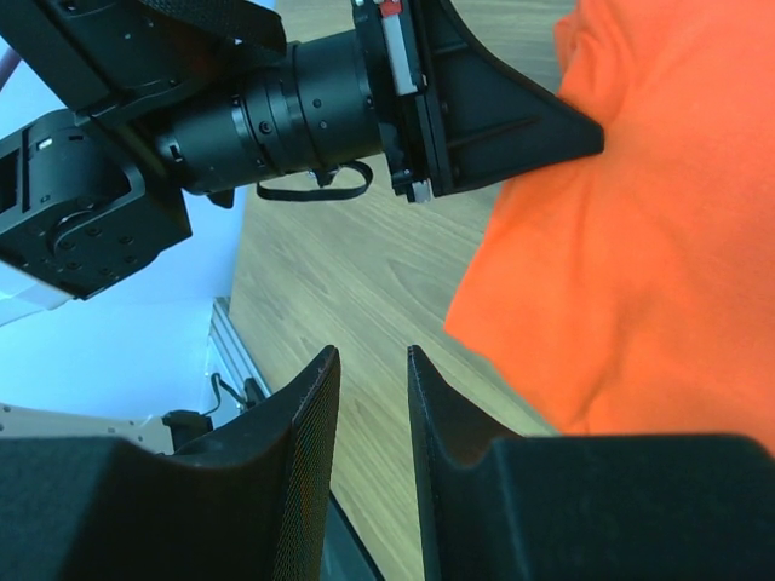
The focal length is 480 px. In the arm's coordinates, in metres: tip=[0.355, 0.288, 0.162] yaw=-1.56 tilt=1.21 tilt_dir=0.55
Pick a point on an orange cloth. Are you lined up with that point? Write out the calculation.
Orange cloth: at (618, 291)
Spot straight below the gripper: (598, 341)
Gap right in the image ≈ 0.009 m
Gap up in the image ≈ 0.023 m
Image right, in the arm's axes = (cos(yaw), sin(yaw)) = (cos(-1.56), sin(-1.56)) = (0.011, -1.000)
Image up, in the arm's axes = (-sin(yaw), cos(yaw)) = (1.000, 0.011)
Move = gap right · image right + gap up · image up = 0.009 · (0.011, -1.000) + 0.023 · (1.000, 0.011) = (0.023, -0.009) m
New position = tip + move = (0.355, 0.288) + (0.023, -0.009) = (0.378, 0.279) m
Distance to move = √(0.023² + (-0.009)²) = 0.025 m
Lined up (within 0.02 m)? 0.025 ≥ 0.02, so no
